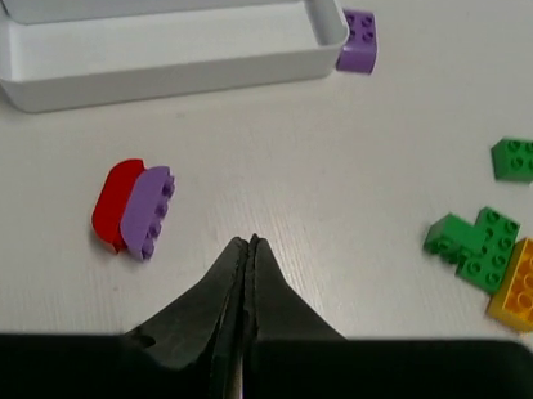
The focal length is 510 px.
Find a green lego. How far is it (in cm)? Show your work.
Location: (518, 161)
Endpoints: (517, 140), (517, 180)
Size in the image = 180 − 140 = 40 px
True size ≈ 3.4 cm
Depth = focal length × true size / size in the image = 510 × 3.4 / 40 = 43.4 cm
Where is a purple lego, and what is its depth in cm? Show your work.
Location: (146, 209)
Endpoints: (131, 254), (160, 166)
Size in the image = √((160 − 131)² + (254 − 166)²) = 93 px
True size ≈ 6.4 cm
Depth = focal length × true size / size in the image = 510 × 6.4 / 93 = 35.1 cm
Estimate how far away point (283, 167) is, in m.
0.401
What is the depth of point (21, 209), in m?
0.358
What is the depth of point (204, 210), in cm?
37.8
